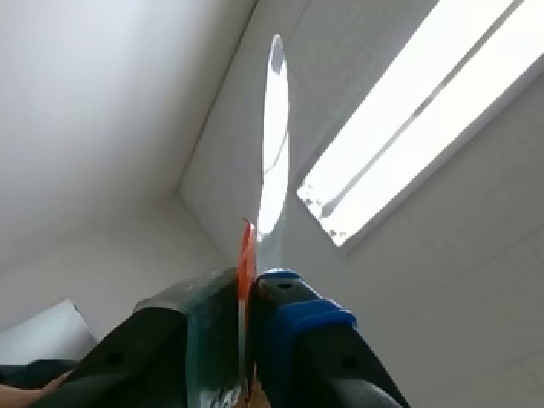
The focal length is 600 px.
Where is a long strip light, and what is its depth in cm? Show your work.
Location: (468, 65)
Edges: (413, 37), (484, 109)
Size in the image = √((484 − 413)² + (109 − 37)²) = 101 px
Real size ≈ 21.9 cm
Distance = focal length × real size ÷ size in the image = 600 × 21.9 ÷ 101 = 130.1 cm
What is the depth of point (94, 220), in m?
2.335
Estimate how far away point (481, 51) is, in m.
1.203
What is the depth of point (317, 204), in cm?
185.2
